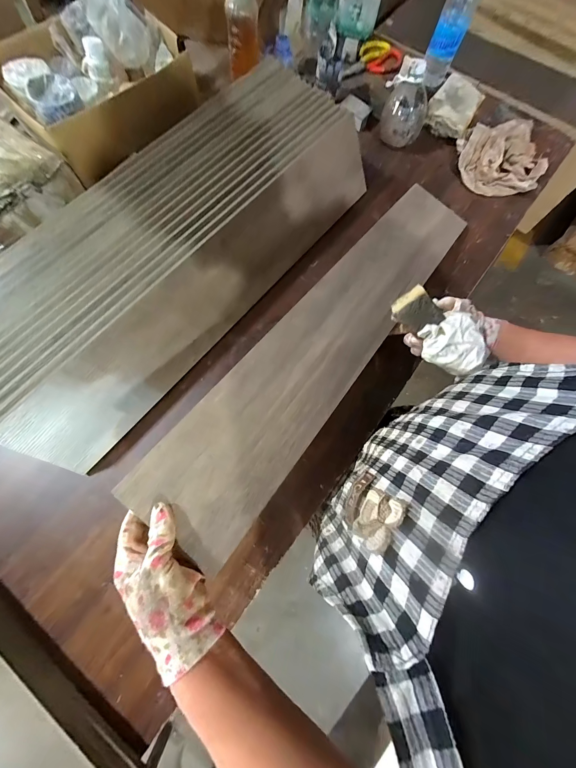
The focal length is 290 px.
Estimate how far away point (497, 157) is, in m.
0.614
